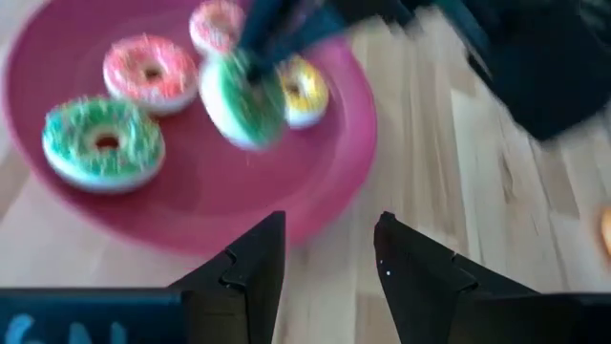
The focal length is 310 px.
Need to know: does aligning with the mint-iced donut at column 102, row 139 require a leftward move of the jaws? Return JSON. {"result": true}
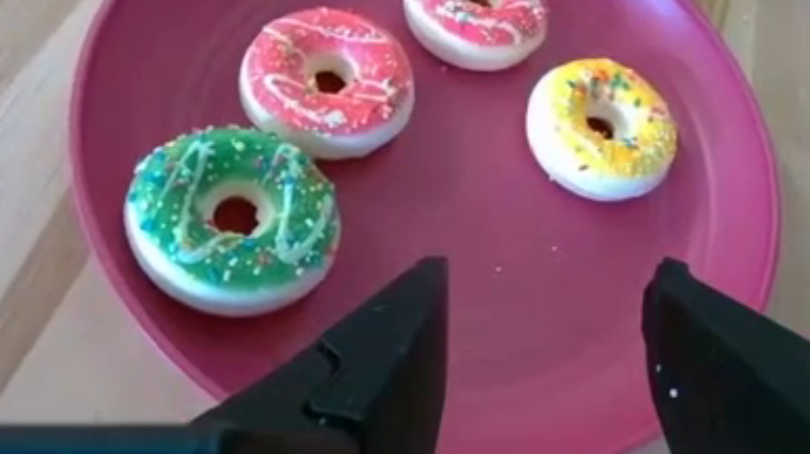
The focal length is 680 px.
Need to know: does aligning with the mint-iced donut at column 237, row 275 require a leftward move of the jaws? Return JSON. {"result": true}
